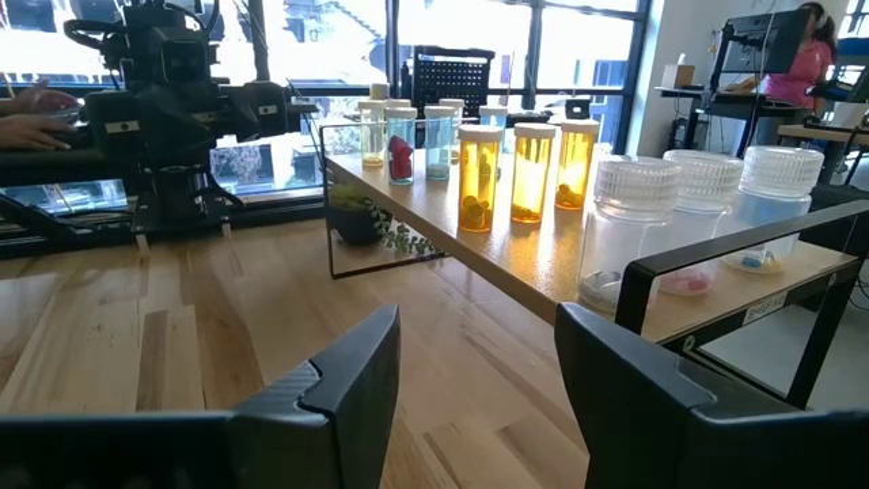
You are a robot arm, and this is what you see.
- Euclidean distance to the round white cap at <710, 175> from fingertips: 0.19 metres
